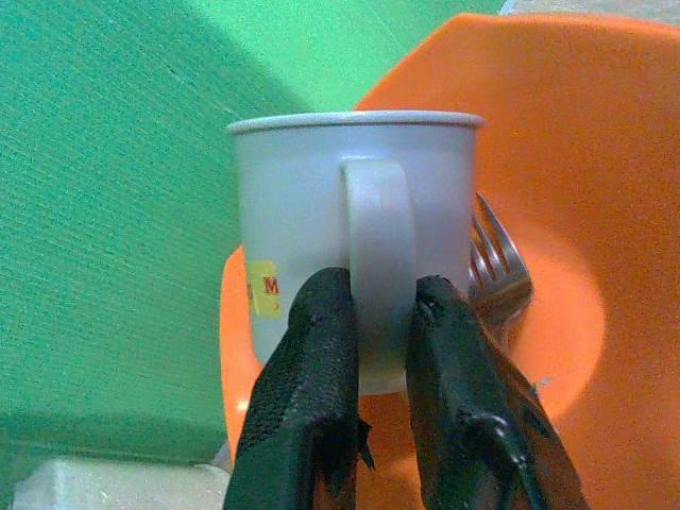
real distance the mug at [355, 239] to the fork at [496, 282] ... 96 mm.
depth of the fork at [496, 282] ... 162 mm.
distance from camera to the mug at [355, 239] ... 84 mm.
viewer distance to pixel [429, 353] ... 69 mm.
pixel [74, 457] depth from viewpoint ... 190 mm.
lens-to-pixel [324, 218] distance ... 96 mm.
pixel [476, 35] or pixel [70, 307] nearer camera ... Pixel [476, 35].
